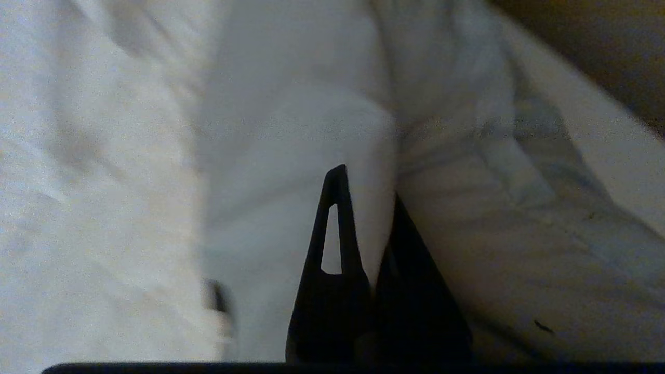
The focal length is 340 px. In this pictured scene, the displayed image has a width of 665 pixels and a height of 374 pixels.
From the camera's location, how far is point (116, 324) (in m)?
0.540

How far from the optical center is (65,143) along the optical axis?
0.639 meters

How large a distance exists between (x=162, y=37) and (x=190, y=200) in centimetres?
27.1

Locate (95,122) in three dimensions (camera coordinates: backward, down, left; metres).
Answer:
(-0.655, -0.131, 0.469)

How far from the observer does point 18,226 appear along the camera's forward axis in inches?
31.25

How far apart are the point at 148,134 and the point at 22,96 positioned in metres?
0.204

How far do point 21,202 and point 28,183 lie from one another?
9.9 centimetres

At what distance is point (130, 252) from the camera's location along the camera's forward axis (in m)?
0.566

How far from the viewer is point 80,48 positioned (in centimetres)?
55.6

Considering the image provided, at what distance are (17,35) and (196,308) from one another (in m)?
0.493

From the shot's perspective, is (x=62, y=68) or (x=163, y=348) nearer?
(x=163, y=348)

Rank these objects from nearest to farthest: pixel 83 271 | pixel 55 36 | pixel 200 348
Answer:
pixel 200 348 < pixel 55 36 < pixel 83 271

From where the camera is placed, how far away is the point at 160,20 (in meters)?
0.515

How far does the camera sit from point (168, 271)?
1.627ft

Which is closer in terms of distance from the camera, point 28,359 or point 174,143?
point 174,143

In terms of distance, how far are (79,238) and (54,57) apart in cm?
36.0

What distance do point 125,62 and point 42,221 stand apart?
475 millimetres

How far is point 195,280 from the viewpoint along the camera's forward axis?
1.497 ft

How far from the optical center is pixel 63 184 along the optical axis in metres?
0.703

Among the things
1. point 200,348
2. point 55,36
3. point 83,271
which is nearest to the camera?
point 200,348

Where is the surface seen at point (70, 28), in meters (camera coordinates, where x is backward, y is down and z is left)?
(-0.533, -0.260, 0.424)

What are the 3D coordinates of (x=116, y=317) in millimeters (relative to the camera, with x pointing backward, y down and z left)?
(-545, 212, 356)
